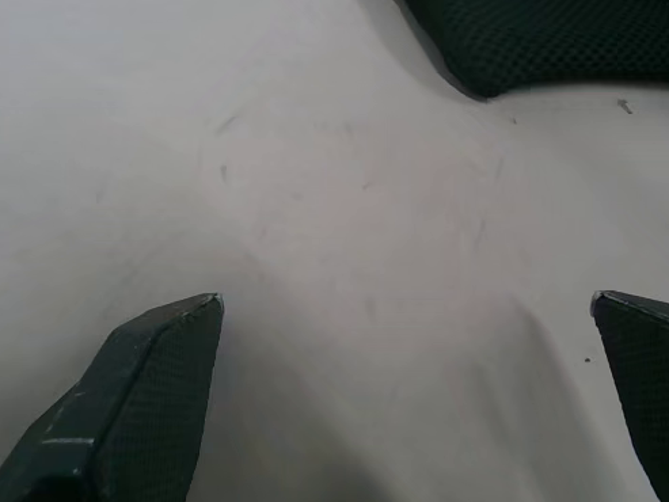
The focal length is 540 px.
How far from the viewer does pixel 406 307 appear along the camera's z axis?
0.390ft

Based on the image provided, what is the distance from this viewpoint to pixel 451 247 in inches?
5.17

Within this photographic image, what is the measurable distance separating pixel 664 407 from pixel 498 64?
0.132m

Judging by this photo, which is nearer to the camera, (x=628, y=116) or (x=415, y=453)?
(x=415, y=453)

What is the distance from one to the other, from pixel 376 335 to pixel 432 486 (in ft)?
0.104

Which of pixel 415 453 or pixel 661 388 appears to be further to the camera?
pixel 415 453

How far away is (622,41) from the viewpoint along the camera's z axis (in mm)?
201

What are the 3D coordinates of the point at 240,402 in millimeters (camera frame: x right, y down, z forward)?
(-17, 28, 99)

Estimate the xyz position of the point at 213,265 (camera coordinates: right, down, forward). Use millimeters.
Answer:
(-25, 3, 115)

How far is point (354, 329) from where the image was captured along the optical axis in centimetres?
11.3

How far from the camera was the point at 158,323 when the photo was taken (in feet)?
0.261

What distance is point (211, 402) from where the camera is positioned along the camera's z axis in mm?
98

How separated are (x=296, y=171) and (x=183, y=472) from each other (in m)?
0.078

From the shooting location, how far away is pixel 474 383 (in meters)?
0.111

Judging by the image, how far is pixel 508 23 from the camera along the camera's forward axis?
0.616 ft

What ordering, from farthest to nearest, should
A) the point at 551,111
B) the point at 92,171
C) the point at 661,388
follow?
the point at 551,111, the point at 92,171, the point at 661,388

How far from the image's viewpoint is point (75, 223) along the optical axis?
0.115 metres

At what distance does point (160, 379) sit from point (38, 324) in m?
0.042

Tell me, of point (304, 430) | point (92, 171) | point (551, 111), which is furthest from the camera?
point (551, 111)

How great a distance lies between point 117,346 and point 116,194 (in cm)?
5.7

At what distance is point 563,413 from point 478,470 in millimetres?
24

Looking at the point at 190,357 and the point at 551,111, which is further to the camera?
the point at 551,111

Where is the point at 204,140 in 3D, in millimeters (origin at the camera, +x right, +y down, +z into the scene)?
(-32, -27, 135)
